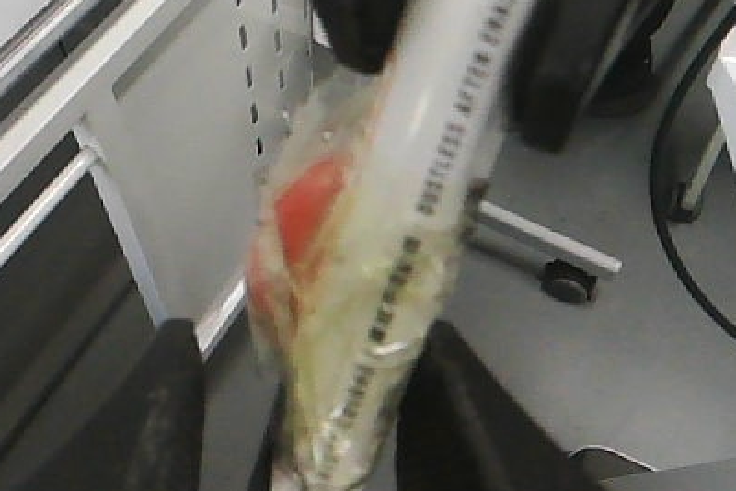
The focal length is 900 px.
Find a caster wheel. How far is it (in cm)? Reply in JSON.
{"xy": [567, 284], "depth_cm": 121.6}
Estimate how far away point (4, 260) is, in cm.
47.0
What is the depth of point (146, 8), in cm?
48.9
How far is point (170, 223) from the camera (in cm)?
62.2
